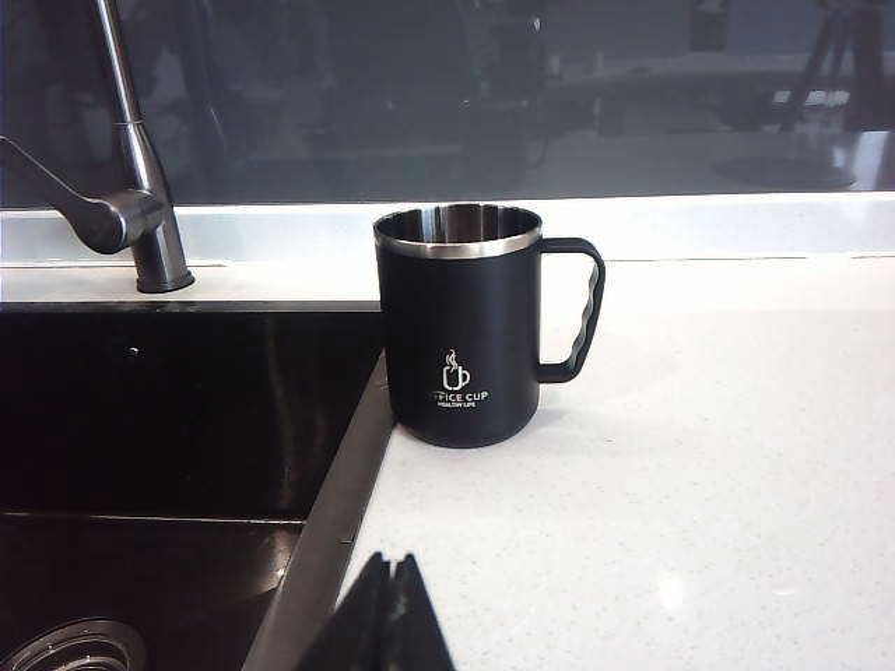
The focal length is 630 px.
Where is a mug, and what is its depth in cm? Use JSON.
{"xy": [460, 329], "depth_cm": 29.6}
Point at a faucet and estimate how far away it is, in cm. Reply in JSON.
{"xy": [141, 183], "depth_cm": 53.7}
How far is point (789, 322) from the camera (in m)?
0.46
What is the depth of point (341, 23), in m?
0.55
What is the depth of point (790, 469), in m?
0.30
